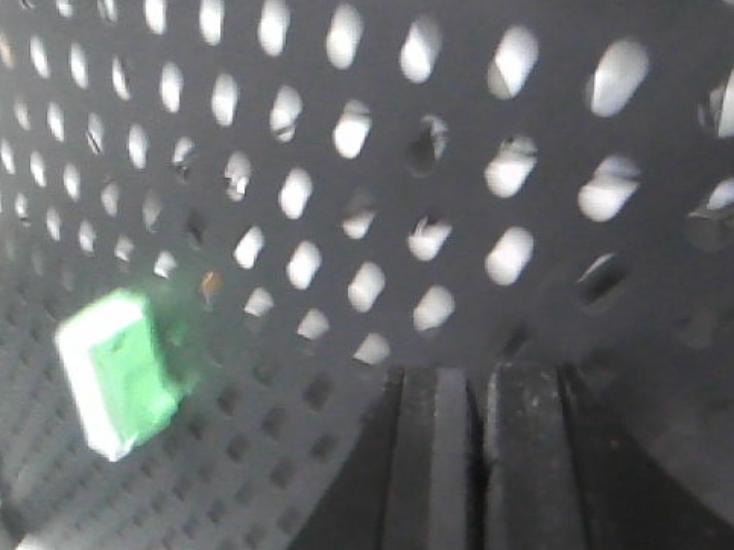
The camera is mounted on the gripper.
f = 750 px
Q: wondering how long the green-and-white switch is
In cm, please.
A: 3.8 centimeters
